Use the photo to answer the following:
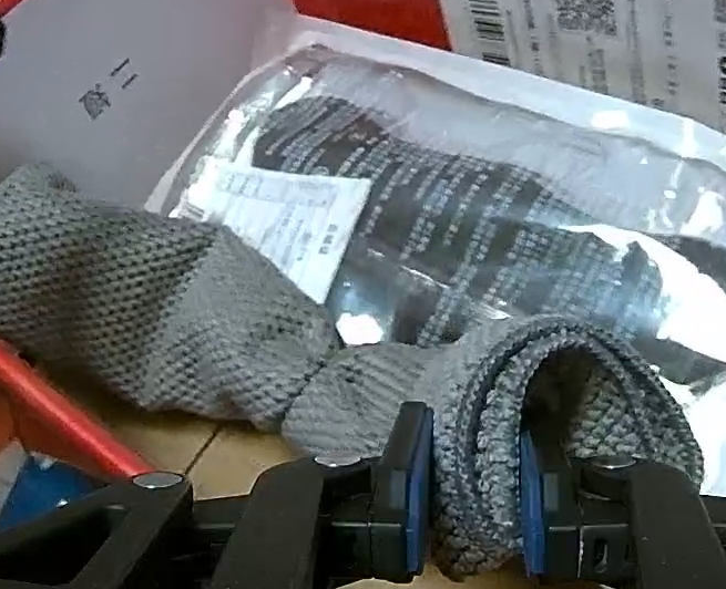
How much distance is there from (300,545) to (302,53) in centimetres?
28.9

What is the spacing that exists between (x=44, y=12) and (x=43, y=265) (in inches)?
4.12

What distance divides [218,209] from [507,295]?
4.78 inches

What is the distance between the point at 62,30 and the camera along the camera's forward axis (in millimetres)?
289

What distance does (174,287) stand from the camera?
24.9 centimetres

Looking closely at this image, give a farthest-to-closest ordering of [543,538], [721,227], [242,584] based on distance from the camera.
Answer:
[721,227], [543,538], [242,584]

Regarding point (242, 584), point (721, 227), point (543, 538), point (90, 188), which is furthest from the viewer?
point (90, 188)

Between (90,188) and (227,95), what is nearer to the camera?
(90,188)

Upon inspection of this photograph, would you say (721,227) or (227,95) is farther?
(227,95)

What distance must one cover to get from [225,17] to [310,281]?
141 millimetres

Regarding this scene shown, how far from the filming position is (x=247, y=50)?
1.181 ft

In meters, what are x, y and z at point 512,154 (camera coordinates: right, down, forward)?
(0.052, -0.049, 0.283)

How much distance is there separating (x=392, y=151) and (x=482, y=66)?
5.2cm

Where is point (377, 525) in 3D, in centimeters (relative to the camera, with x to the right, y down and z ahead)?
(0.1, 2.7, 9.4)

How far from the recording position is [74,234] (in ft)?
0.798

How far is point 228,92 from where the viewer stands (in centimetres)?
35.9

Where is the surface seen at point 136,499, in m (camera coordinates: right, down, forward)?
(-0.025, 0.023, 0.088)

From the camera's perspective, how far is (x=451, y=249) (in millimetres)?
263

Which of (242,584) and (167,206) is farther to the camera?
(167,206)

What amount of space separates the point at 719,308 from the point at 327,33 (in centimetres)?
20.8

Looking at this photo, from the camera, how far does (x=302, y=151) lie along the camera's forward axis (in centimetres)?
30.9

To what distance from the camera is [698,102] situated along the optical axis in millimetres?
272

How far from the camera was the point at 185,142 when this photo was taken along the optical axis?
34.7 cm
